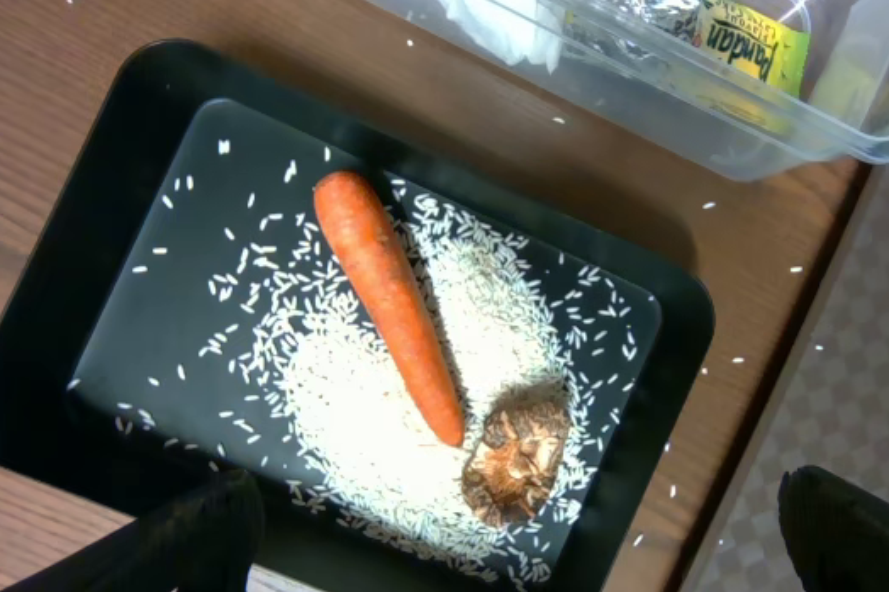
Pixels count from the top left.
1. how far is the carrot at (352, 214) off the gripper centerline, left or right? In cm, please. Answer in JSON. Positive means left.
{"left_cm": 7}
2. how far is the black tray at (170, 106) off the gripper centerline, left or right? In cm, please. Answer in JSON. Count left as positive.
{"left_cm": 16}
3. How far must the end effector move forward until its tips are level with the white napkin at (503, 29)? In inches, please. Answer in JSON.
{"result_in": 8}
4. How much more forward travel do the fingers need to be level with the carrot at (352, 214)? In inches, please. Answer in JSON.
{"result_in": 6}
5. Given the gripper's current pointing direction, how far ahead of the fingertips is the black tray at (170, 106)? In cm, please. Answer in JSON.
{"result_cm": 19}
